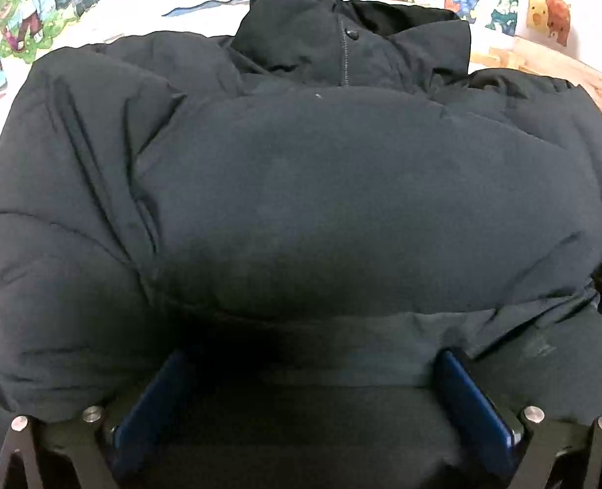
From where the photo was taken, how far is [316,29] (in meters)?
0.194

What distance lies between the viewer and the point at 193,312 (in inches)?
3.93

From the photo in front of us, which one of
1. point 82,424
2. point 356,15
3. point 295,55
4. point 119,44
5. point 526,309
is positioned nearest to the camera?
point 82,424

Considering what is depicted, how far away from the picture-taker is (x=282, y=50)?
0.195m

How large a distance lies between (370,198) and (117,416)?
3.78 inches

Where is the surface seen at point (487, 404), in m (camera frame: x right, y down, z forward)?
(0.053, 0.045, 0.066)

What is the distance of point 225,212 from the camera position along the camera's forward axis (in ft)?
0.308

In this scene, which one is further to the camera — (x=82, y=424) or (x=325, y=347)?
(x=325, y=347)

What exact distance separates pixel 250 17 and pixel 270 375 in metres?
0.235

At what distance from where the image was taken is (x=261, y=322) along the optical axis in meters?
0.095

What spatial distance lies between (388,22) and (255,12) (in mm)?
133

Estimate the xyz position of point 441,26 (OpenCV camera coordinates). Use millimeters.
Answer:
(131, -215, 217)

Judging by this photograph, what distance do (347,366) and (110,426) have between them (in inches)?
2.95

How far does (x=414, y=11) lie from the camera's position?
0.217 metres

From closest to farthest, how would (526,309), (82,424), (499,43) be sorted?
(82,424), (526,309), (499,43)

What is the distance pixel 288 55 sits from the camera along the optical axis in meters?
0.197

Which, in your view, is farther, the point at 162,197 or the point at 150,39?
the point at 150,39

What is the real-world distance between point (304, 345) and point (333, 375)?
0.049 feet

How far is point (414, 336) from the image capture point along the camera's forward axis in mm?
91

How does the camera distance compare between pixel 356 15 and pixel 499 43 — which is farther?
pixel 499 43

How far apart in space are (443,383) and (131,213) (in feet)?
0.421

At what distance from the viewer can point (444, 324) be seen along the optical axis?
9.2 centimetres

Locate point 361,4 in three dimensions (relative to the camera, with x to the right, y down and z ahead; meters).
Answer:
(0.054, -0.232, 0.222)
